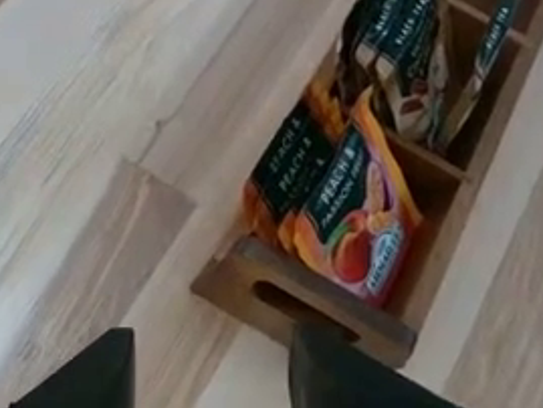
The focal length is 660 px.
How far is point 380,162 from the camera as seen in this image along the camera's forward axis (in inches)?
10.10

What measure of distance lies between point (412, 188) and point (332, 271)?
6.8 centimetres

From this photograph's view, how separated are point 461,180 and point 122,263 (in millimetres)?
139

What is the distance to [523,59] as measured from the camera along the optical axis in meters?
0.304

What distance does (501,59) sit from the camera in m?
0.309

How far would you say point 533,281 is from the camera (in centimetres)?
32.3

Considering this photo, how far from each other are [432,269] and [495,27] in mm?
92

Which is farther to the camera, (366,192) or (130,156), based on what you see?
(130,156)

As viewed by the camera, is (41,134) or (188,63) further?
(188,63)

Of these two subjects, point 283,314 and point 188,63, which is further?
point 188,63

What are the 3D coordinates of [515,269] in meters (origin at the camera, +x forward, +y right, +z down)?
(0.322, 0.110, 0.031)

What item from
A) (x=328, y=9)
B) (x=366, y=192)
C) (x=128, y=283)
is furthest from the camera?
(x=328, y=9)

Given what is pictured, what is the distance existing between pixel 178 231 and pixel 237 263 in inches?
2.53

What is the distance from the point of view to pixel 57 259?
0.263m

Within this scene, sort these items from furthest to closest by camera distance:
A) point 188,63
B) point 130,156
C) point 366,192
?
point 188,63, point 130,156, point 366,192

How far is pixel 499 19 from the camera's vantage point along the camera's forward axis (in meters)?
0.264

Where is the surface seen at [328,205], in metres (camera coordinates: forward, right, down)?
(0.228, 0.018, 0.001)

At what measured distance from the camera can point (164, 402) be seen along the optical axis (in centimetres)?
25.4

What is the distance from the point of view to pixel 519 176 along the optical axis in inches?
13.47

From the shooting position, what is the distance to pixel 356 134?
0.794ft

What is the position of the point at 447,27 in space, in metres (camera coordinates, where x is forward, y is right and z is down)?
(0.299, 0.072, -0.074)

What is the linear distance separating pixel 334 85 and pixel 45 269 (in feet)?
0.446

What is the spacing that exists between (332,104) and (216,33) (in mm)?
98
